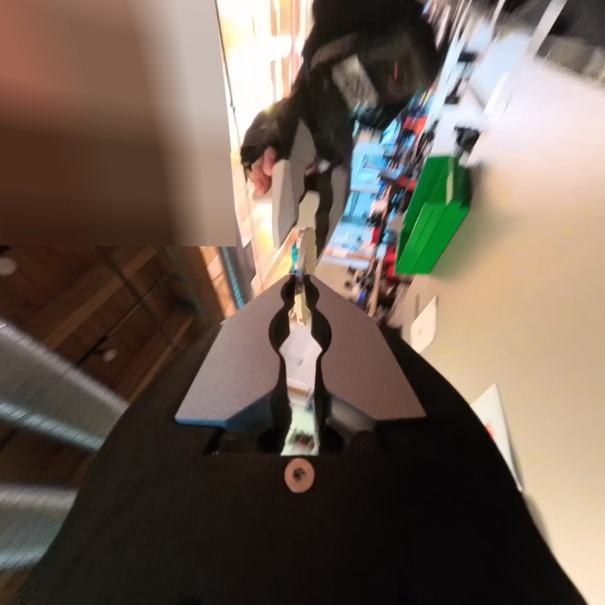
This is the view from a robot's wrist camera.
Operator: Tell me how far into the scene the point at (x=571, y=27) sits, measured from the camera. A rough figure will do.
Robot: approx. 17 inches
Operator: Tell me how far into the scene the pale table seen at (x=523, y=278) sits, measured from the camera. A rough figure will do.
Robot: approx. 14 inches
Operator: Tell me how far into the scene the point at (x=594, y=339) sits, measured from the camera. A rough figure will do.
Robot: approx. 9 inches
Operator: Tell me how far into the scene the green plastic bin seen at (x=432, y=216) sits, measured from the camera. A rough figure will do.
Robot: approx. 24 inches
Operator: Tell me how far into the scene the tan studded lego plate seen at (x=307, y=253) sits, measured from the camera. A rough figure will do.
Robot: approx. 6 inches
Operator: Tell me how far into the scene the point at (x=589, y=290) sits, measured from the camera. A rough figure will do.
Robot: approx. 10 inches
